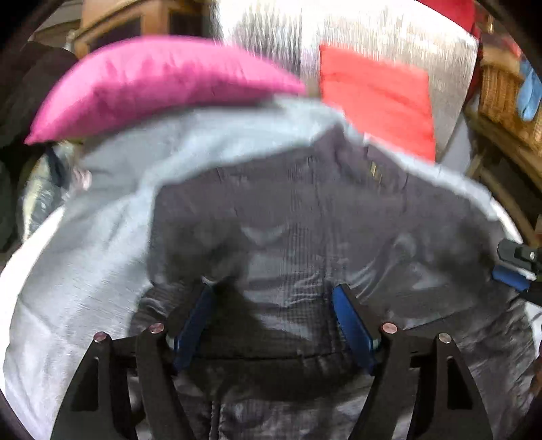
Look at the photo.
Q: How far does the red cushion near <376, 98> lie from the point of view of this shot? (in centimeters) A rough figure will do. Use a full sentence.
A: Seen from the camera, the red cushion near <376, 98> lies at a depth of 49 centimeters.
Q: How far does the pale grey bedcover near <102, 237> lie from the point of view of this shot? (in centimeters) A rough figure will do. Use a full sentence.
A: Seen from the camera, the pale grey bedcover near <102, 237> lies at a depth of 18 centimeters.
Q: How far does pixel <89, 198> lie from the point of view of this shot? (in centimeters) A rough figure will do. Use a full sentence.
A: Seen from the camera, pixel <89, 198> lies at a depth of 24 centimeters.
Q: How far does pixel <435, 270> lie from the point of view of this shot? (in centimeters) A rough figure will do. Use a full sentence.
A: Seen from the camera, pixel <435, 270> lies at a depth of 15 centimeters.
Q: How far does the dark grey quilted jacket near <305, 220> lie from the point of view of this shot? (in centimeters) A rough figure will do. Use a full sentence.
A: Seen from the camera, the dark grey quilted jacket near <305, 220> lies at a depth of 18 centimeters.
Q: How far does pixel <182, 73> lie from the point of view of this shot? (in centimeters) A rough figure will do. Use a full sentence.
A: Seen from the camera, pixel <182, 73> lies at a depth of 20 centimeters.
